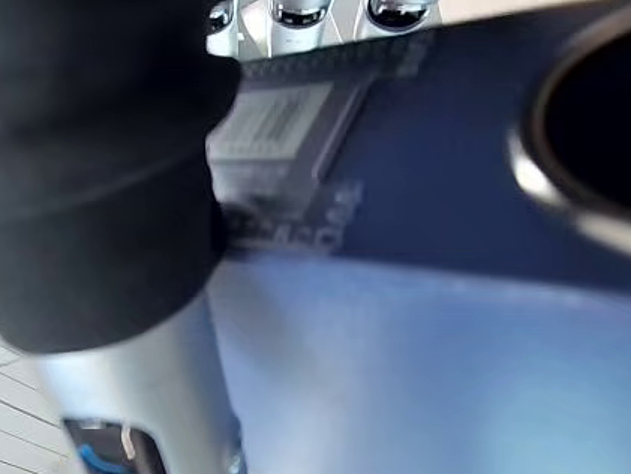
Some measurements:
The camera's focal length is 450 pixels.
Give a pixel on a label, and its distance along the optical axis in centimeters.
(x=273, y=128), 9.1 centimeters
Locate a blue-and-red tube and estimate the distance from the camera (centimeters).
This image doesn't seem to have a blue-and-red tube in it.
